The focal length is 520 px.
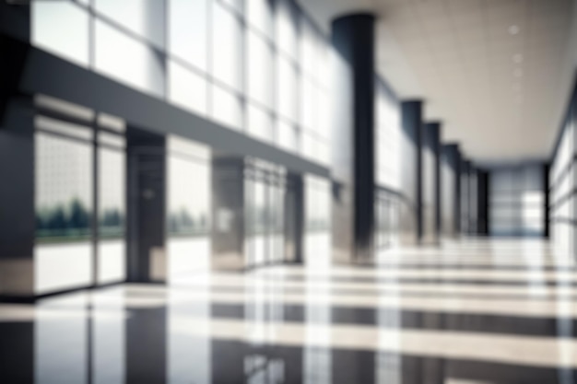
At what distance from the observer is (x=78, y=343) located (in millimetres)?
6594

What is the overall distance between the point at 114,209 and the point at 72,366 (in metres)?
7.53

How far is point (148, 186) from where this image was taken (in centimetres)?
1284

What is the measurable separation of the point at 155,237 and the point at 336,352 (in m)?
7.62

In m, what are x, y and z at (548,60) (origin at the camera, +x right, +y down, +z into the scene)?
(10.16, -5.14, 20.39)

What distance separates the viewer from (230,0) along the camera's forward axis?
14703 millimetres

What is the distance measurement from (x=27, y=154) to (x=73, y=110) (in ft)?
3.96

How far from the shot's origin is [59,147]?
11.7 metres

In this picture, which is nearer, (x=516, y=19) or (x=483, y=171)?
(x=516, y=19)

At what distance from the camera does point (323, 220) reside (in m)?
23.1

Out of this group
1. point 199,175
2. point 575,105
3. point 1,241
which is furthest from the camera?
point 575,105

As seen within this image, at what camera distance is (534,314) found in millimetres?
8734

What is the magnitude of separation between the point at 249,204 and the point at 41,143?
251 inches

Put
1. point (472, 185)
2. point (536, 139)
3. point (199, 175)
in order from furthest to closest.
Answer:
point (472, 185) > point (536, 139) > point (199, 175)

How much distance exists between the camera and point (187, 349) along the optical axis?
6234 millimetres

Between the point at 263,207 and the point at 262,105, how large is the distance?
329cm

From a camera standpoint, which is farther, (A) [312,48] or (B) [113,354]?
(A) [312,48]

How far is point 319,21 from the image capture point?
1778 cm

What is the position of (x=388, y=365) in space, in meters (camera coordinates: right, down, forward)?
(1.07, 1.85, 5.58)

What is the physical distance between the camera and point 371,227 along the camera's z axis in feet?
56.7

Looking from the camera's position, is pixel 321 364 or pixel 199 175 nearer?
pixel 321 364

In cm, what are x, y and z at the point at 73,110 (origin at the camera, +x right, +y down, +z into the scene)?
(-367, -138, 892)

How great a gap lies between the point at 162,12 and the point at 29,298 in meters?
7.01
